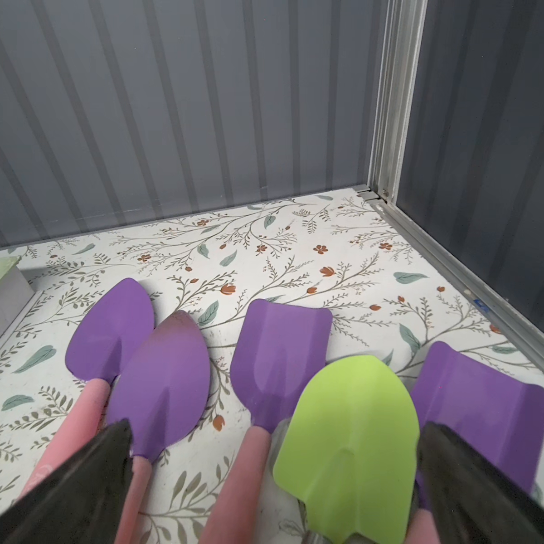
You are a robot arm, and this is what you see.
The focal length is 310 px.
In the gripper's frame, the pink handle near (230, 524) sits relative to its pointing line, up or down, at 8.1 centimeters down.
The shovel near (116, 325) lies roughly 23.1 centimeters from the fingertips.
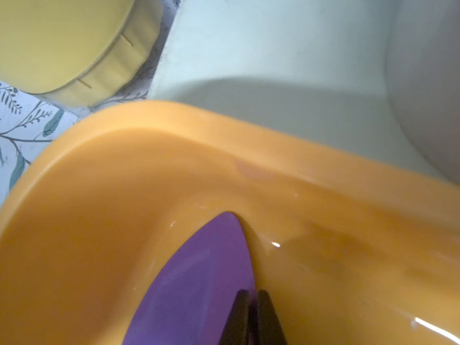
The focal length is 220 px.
The pointed purple trowel lies roughly 3.0 centimeters from the fingertips.
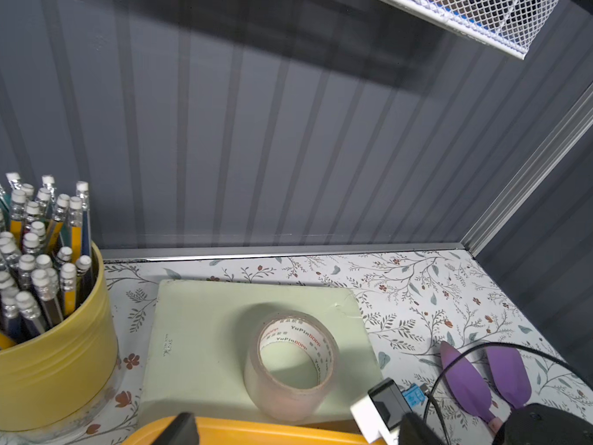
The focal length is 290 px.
The tape roll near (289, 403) lies roughly 19.8 centimeters from the fingertips.
